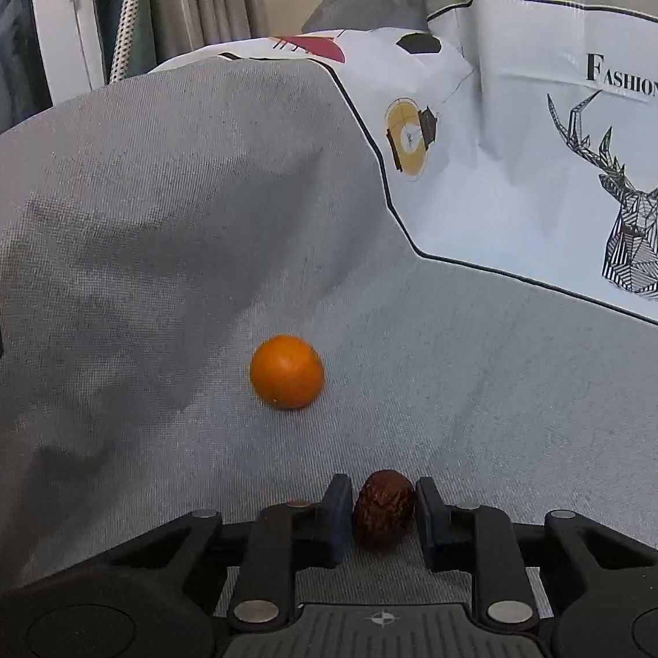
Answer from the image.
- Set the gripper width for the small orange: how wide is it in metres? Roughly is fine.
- 0.04 metres
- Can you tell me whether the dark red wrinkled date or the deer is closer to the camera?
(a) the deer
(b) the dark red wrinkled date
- (b) the dark red wrinkled date
